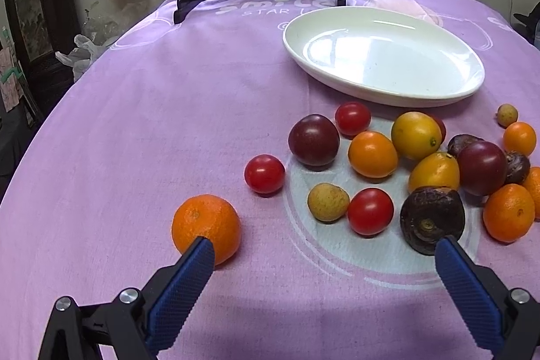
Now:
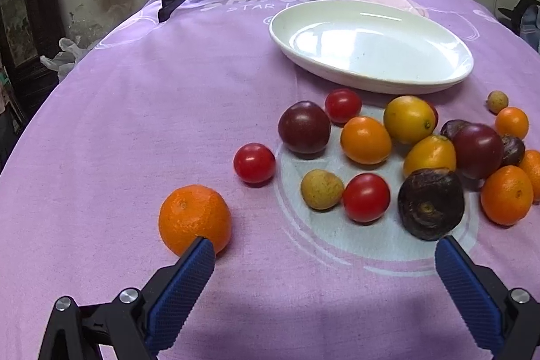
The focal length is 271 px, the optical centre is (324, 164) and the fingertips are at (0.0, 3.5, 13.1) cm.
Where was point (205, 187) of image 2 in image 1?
[217, 198]
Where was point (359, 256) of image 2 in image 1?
[360, 267]
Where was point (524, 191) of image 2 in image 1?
[525, 210]
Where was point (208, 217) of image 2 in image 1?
[219, 227]
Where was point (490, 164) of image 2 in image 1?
[494, 182]
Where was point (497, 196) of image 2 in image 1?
[498, 214]
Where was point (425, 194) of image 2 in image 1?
[426, 211]
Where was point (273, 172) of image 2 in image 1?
[282, 183]
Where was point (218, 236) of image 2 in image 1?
[228, 245]
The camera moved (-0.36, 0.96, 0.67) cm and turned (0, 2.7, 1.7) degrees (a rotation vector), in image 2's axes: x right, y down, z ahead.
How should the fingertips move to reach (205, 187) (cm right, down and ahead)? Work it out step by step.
In image 1: (217, 198)
Lens distortion: small
Corrected for the turn = (217, 198) rotated by (0, -2.7, -1.7) degrees = (203, 202)
Disparity in y = 202 - 187 = 15 px
Pixels from centre = 202 - 164 = 38 px
Depth = (focal length * move down - pixels from centre * move ahead) / disparity = (271 * 0.96 - 38 * 0.67) / 15 = (260.16 - 25.46) / 15 = 234.7 / 15 = 15.6 cm
Right of the camera ~ -7.4 cm
Down from the camera ~ 1.5 cm
From the fingertips = (right, down, depth) - fingertips = (-7.4, 1.5, 15.6) - (0.0, 3.5, 13.1) = (-7.4, -2.0, 2.5) cm
Would closing now pinch that exact spot? no
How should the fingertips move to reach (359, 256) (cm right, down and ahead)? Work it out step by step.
In image 1: (360, 267)
Lens distortion: too large to triangulate
Depth ~ 15.5 cm
Right of the camera ~ 2.1 cm
Down from the camera ~ 5.5 cm
From the fingertips = (right, down, depth) - fingertips = (2.1, 5.5, 15.5) - (0.0, 3.5, 13.1) = (2.1, 2.0, 2.4) cm
Would closing now pinch that exact spot? no
